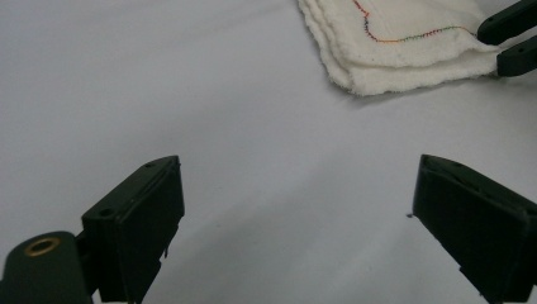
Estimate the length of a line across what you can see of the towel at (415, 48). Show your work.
True size: about 13.0 cm
Endpoints: (321, 48), (498, 48)
Size in the image = 498 - 321 = 177 px
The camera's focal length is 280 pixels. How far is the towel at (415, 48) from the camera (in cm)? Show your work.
Depth = focal length * true size / size in the image = 280 * 13.0 / 177 = 20.6 cm
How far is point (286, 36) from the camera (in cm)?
21.7
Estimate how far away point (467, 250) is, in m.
0.070
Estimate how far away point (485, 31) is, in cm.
19.9
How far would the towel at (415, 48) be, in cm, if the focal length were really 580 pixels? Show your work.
Depth = focal length * true size / size in the image = 580 * 13.0 / 177 = 42.6 cm
